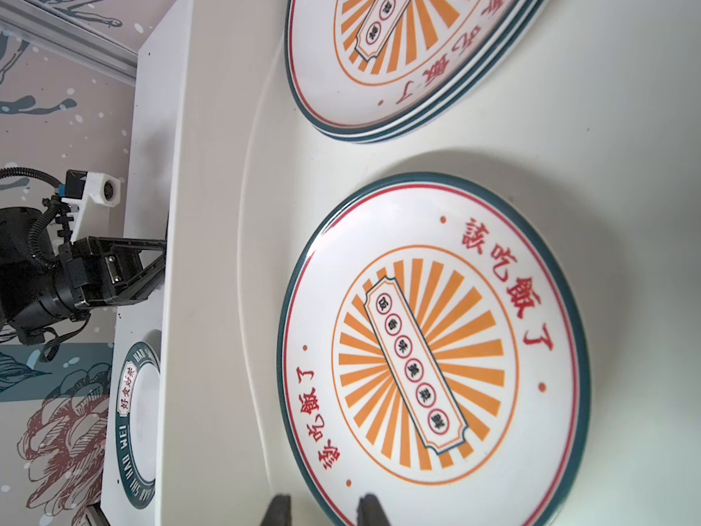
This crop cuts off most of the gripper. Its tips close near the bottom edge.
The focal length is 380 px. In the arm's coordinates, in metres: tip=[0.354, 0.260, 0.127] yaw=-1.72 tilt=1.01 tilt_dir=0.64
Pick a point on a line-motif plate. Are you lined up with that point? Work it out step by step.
Line-motif plate: pixel (432, 352)
Where the gripper would land if lowered straight down: (494, 453)
Offset right in the picture: about -0.026 m
Offset up in the picture: about 0.040 m
Picture right, in the arm's axes = (cos(yaw), sin(yaw)) = (cos(-1.72), sin(-1.72)) = (-0.149, -0.989)
Picture up, in the arm's axes = (-sin(yaw), cos(yaw)) = (0.989, -0.149)
Move = offset right * picture right + offset up * picture up = -0.026 * (-0.149, -0.989) + 0.040 * (0.989, -0.149) = (0.043, 0.020) m
New position = tip + move = (0.354, 0.260) + (0.043, 0.020) = (0.397, 0.280) m
Distance to move = sqrt(0.043^2 + 0.020^2) = 0.047 m
Lined up (within 0.02 m)? 0.047 >= 0.02, so no
